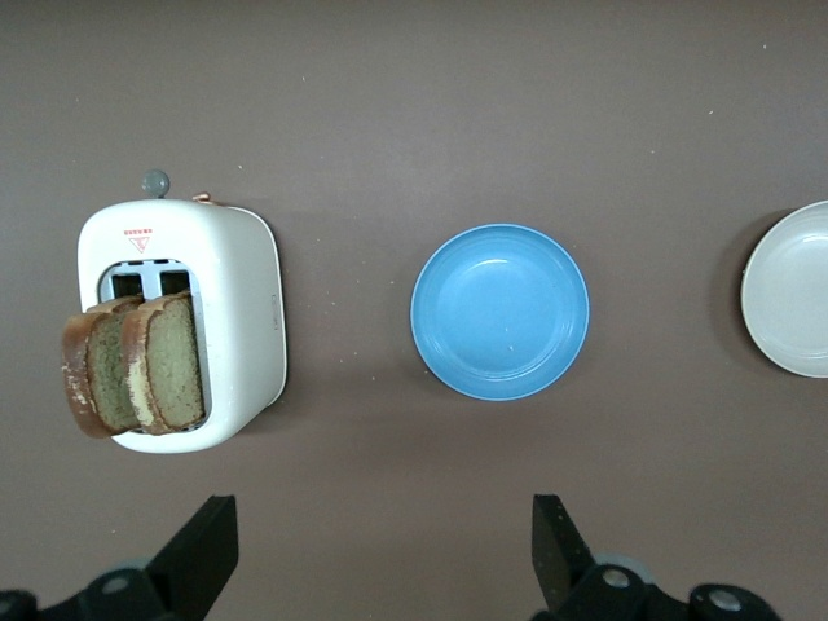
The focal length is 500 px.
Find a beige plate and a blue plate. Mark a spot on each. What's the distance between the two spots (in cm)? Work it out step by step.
Beige plate: at (796, 291), depth: about 56.0 cm
Blue plate: at (500, 311), depth: about 57.5 cm
Difference across the image: about 33.4 cm
Depth difference = 57.5 - 56.0 = 1.5 cm
Total distance = sqrt(difference across the image^2 + depth difference^2) = sqrt(33.4^2 + 1.5^2) = 33.4 cm
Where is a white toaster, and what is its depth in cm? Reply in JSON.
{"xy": [239, 324], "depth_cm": 45.1}
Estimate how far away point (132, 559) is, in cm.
62.6
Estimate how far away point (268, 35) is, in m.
0.548
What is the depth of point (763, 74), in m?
0.544
